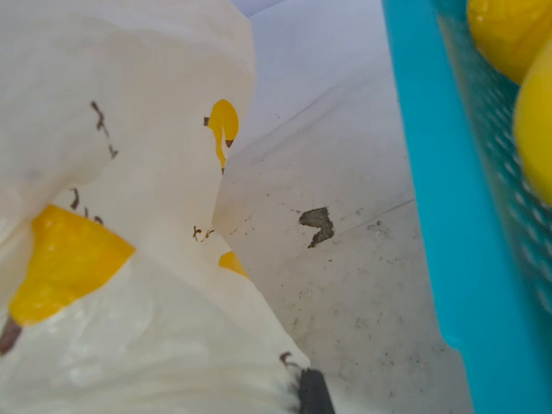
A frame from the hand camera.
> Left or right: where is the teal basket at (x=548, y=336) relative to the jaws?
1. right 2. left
1.
